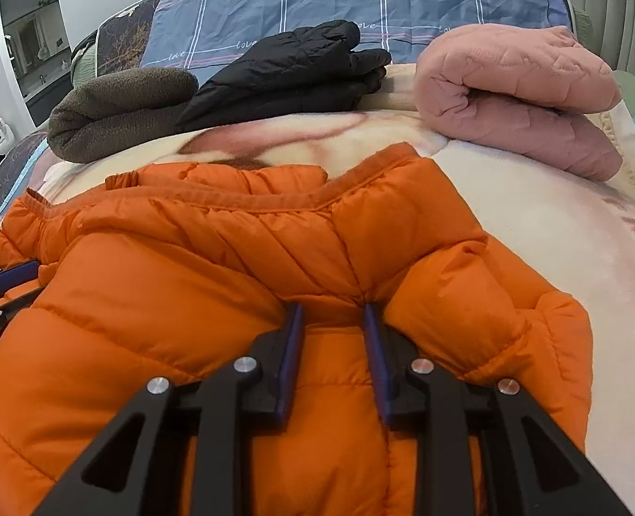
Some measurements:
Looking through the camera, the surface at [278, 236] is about 11 centimeters away.
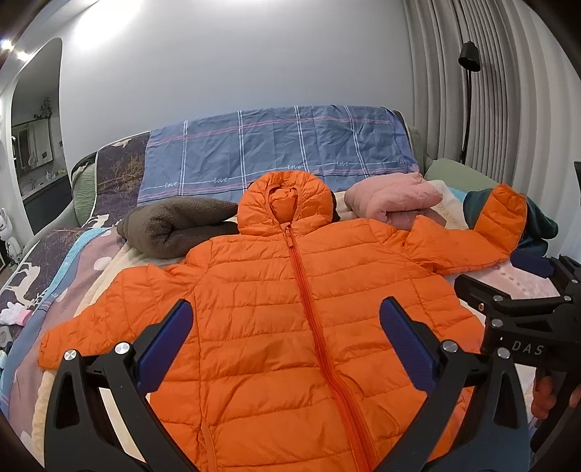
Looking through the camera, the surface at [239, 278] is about 35 centimeters away.
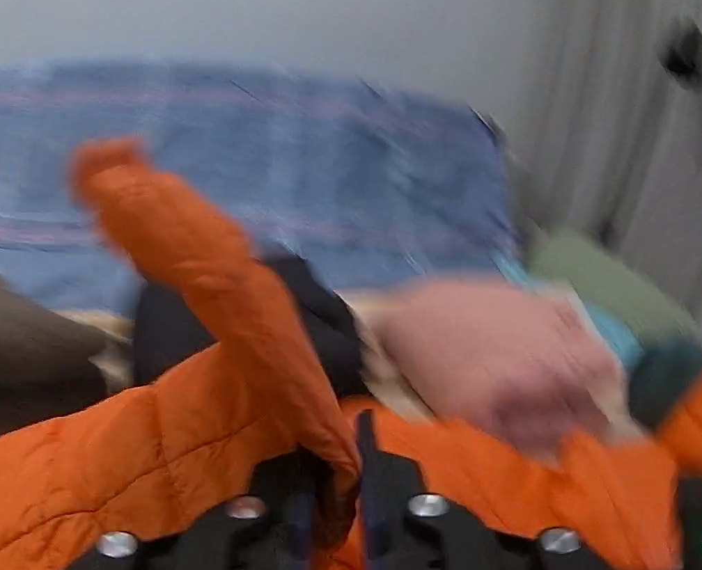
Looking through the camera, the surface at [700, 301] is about 91 centimeters away.
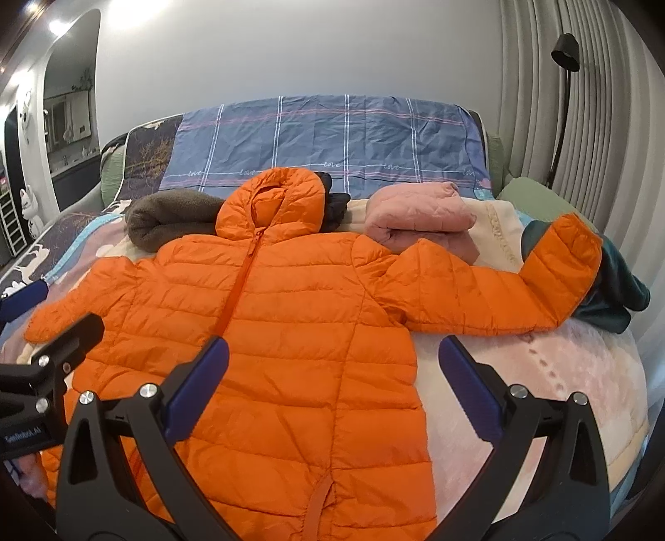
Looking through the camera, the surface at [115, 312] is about 26 centimeters away.
